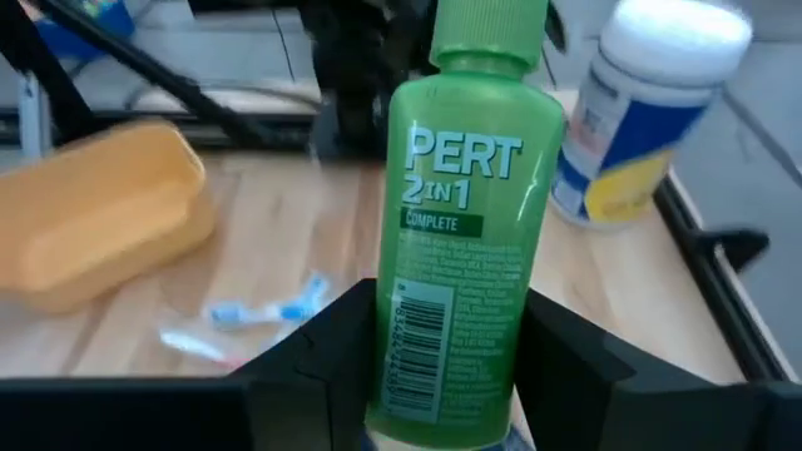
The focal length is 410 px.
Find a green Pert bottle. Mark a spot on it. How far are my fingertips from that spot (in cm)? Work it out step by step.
Where the fingertips would meet: pixel (441, 296), depth ≈ 10.9 cm
Green Pert bottle: pixel (464, 238), depth ≈ 8.1 cm
Ahead = object depth - fingertip depth = 8.1 - 10.9 = -2.8 cm
Right of the fingertips ≈ 0.2 cm
Down from the fingertips ≈ -1.6 cm
Total distance = √(ahead² + right² + down²) = √((-2.8)² + 0.2² + (-1.6)²) = 3.2 cm
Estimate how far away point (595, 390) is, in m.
0.06
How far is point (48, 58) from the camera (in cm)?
45.6
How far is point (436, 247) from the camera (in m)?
0.08
